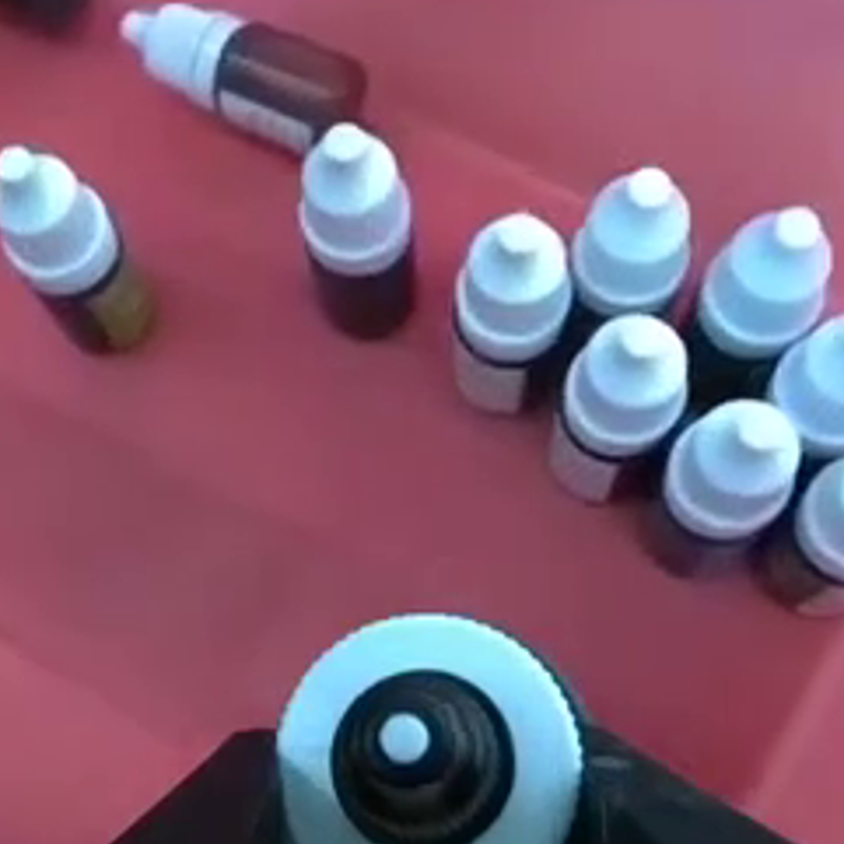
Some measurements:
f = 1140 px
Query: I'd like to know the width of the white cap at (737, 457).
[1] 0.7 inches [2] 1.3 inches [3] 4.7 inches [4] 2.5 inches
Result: 1
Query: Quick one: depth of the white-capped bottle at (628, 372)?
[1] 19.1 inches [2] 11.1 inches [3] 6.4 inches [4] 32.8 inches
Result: 3
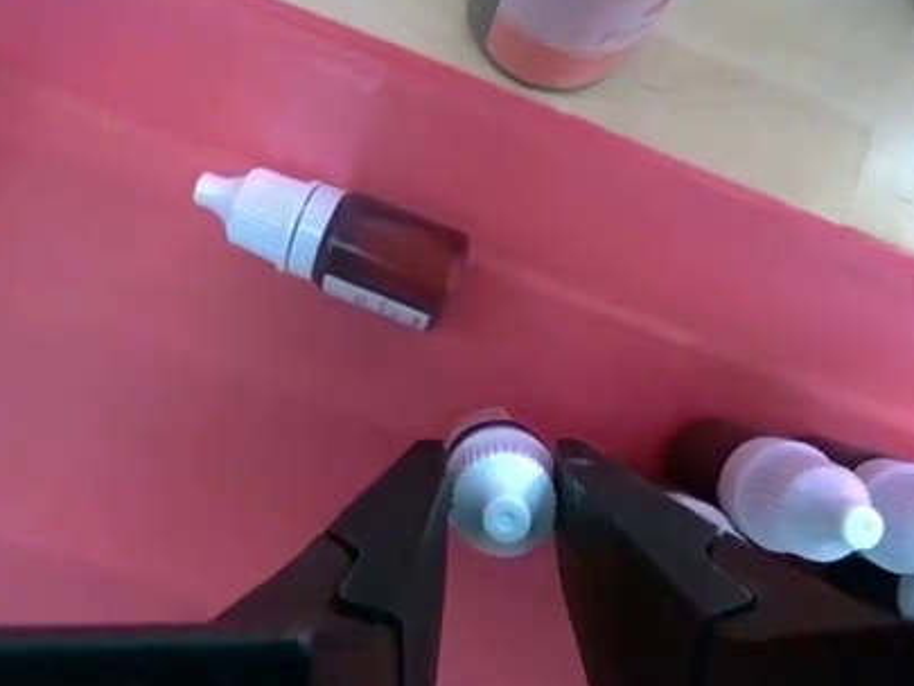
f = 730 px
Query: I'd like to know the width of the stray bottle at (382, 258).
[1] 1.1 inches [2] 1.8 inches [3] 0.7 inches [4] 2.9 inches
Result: 3
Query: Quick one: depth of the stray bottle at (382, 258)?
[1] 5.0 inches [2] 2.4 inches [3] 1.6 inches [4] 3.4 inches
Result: 1
